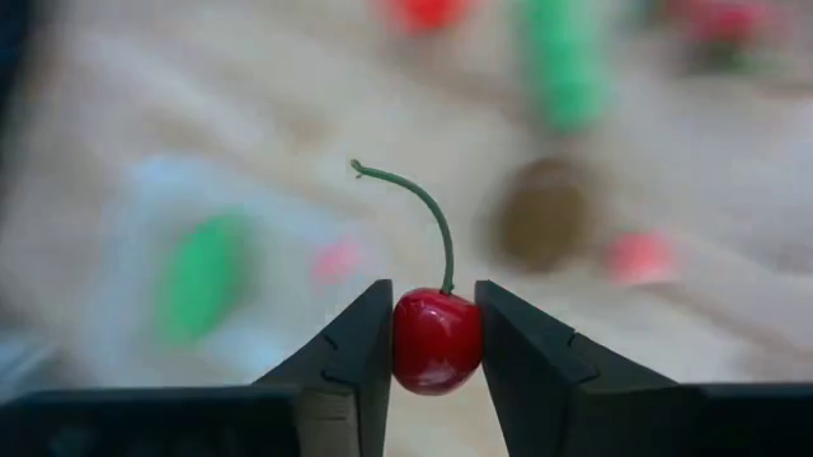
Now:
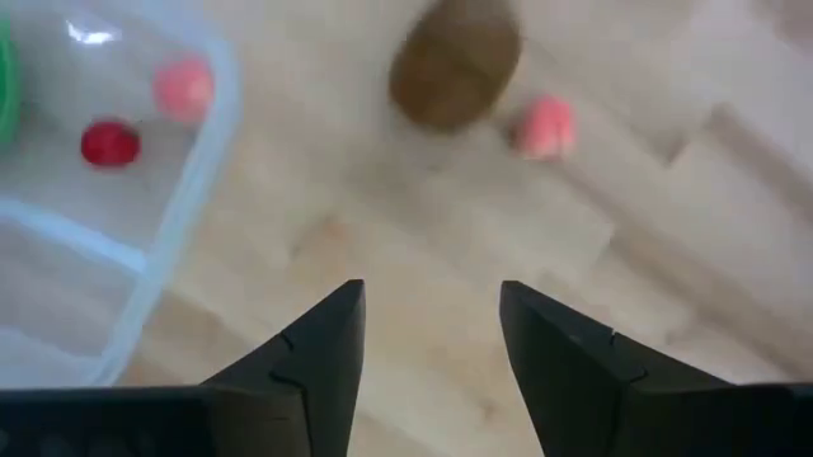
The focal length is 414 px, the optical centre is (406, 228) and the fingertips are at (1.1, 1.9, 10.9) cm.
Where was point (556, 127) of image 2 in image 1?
[648, 254]
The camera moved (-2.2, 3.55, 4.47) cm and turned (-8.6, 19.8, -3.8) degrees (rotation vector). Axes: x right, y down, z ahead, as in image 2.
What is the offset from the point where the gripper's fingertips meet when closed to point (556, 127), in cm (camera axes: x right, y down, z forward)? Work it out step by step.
Match in image 1: (648, 254)
Lens distortion: small
With the camera's turn undone = (648, 254) rotated by (8.6, -19.8, 3.8) degrees = (483, 201)
Disparity in y = 201 - 127 = 74 px
Pixels from centre = 201 - 228 = -27 px
Depth = (focal length * move down - pixels from centre * move ahead) / disparity = (414 * 3.55 - (-27) * 4.47) / 74 = (1469.7 - (-120.69)) / 74 = 1590.39 / 74 = 21.5 cm
Right of the camera = (x - centre x) * depth / focal length = (556 - 406) * 21.5 / 414 = 7.8 cm
Down from the camera = (y - centre y) * depth / focal length = (127 - 228) * 21.5 / 414 = -5.2 cm
From the fingertips = (right, down, depth) - fingertips = (7.8, -5.2, 21.5) - (1.1, 1.9, 10.9) = (6.7, -7.1, 10.6) cm
Between the fingers? no
